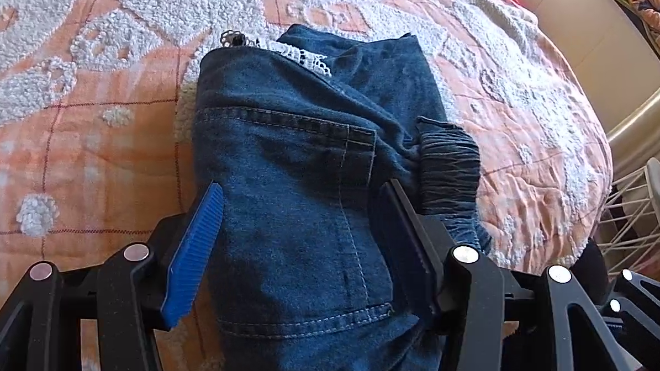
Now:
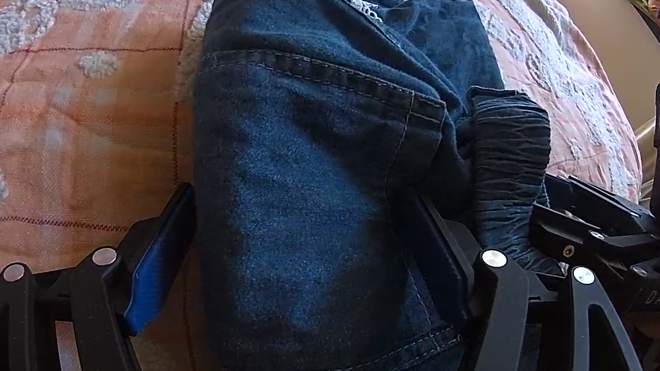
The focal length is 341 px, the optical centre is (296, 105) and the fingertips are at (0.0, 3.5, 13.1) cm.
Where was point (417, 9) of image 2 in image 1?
[360, 54]
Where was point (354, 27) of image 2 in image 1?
[305, 82]
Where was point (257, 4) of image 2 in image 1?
[233, 72]
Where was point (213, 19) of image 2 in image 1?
[201, 82]
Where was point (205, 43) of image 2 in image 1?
[197, 100]
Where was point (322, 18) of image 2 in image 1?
[282, 78]
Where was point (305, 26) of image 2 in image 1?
[268, 86]
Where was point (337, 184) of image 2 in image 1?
[295, 197]
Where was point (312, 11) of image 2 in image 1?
[274, 74]
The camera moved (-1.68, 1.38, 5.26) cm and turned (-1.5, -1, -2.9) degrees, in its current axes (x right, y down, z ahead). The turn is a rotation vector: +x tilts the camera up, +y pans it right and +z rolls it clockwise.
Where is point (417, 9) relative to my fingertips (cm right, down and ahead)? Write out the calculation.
Same point in image 1: (360, 54)
Lens distortion: too large to triangulate
Depth ≈ 17.3 cm
Right of the camera ≈ 6.6 cm
Down from the camera ≈ -5.3 cm
From the fingertips = (right, down, depth) - fingertips = (6.6, -5.3, 17.3) - (0.0, 3.5, 13.1) = (6.6, -8.8, 4.2) cm
If I closed now, would that point be between the fingertips? no
